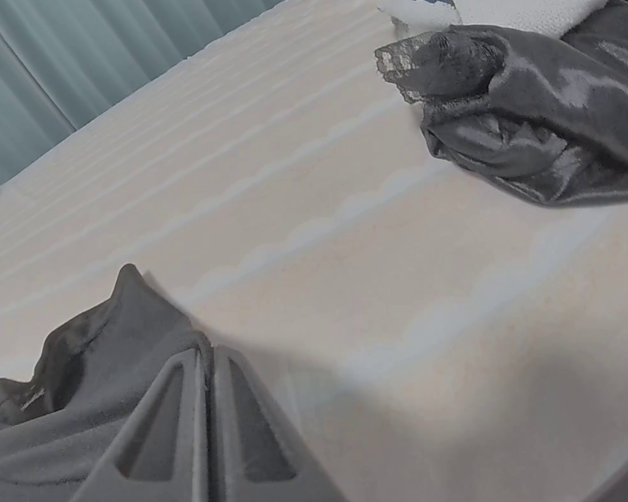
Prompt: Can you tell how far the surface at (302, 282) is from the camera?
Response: around 16.5cm

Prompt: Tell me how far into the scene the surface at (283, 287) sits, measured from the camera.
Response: around 16.7cm

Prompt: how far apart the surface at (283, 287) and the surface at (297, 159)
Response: around 10.8cm

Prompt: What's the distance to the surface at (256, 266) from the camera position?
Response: around 18.1cm

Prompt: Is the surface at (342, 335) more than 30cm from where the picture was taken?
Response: no

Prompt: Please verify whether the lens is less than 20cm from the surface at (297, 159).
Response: no

